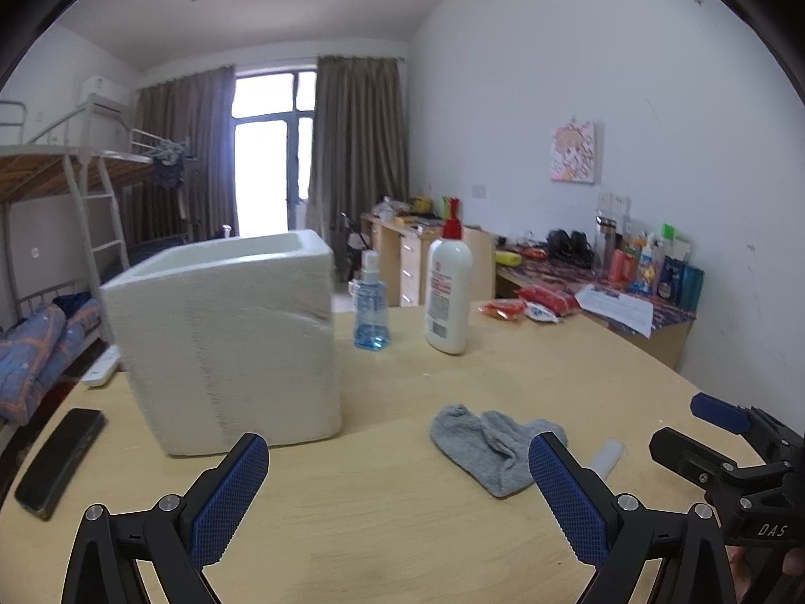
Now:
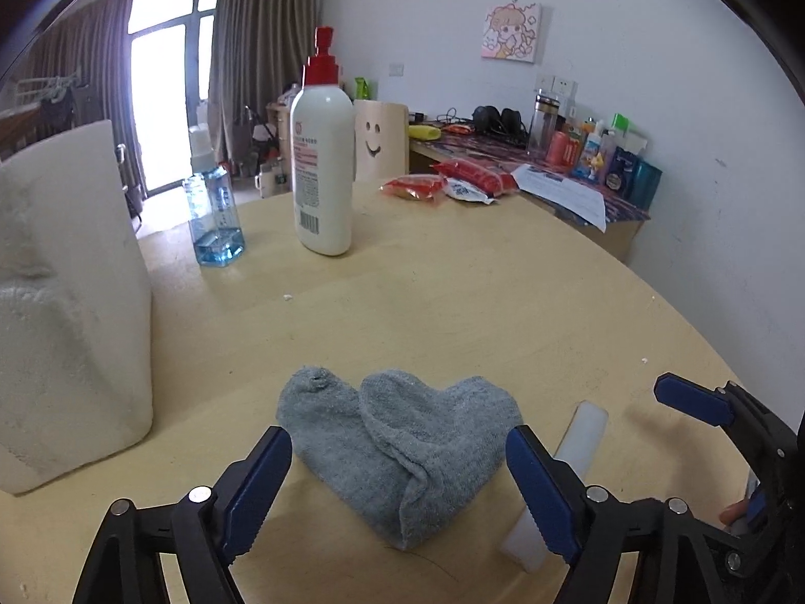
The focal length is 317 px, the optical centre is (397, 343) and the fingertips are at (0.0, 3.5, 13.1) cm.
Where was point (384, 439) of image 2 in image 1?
[495, 437]
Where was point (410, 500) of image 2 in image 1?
[507, 466]
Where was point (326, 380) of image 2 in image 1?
[464, 410]
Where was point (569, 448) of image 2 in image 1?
[598, 460]
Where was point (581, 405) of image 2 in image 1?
[608, 439]
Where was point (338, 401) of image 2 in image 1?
[469, 421]
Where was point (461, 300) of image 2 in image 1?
[536, 385]
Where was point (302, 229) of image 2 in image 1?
[432, 334]
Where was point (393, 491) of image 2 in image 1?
[496, 467]
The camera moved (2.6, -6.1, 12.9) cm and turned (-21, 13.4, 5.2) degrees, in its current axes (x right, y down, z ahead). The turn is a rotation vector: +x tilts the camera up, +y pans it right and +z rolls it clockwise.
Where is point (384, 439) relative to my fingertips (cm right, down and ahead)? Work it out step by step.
In image 1: (495, 437)
Lens distortion: small
With the camera's turn undone = (495, 437) rotated by (21, -13.4, -5.2) degrees = (418, 311)
Shift in y = 311 - 439 = -128 px
Pixels from centre = 311 - 343 = -32 px
Depth = (focal length * move down - pixels from centre * move ahead) / shift = (317 * (-6.1) - (-32) * 12.9) / (-128) = (-1933.7 - (-412.8)) / (-128) = -1520.9 / (-128) = 11.9 cm
Right of the camera = (x - centre x) * depth / focal length = (384 - 397) * 11.9 / 317 = -0.5 cm
Down from the camera = (y - centre y) * depth / focal length = (439 - 343) * 11.9 / 317 = 3.6 cm
From the fingertips = (right, down, depth) - fingertips = (-0.5, 3.6, 11.9) - (0.0, 3.5, 13.1) = (-0.5, 0.1, -1.2) cm
If I closed now, would that point be between the fingertips? yes
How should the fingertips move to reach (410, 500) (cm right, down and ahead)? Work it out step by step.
In image 1: (507, 466)
Lens distortion: large, but it mostly cancels out here
With the camera's turn undone = (507, 466) rotated by (21, -13.4, -5.2) degrees = (428, 335)
Shift in y = 335 - 500 = -165 px
Pixels from centre = 335 - 343 = -8 px
Depth = (focal length * move down - pixels from centre * move ahead) / shift = (317 * (-6.1) - (-8) * 12.9) / (-165) = (-1933.7 - (-103.2)) / (-165) = -1830.5 / (-165) = 11.1 cm
Right of the camera ≈ 0.5 cm
Down from the camera ≈ 6.0 cm
From the fingertips = (right, down, depth) - fingertips = (0.5, 6.0, 11.1) - (0.0, 3.5, 13.1) = (0.5, 2.5, -2.0) cm
If I closed now, would that point be between the fingertips? no
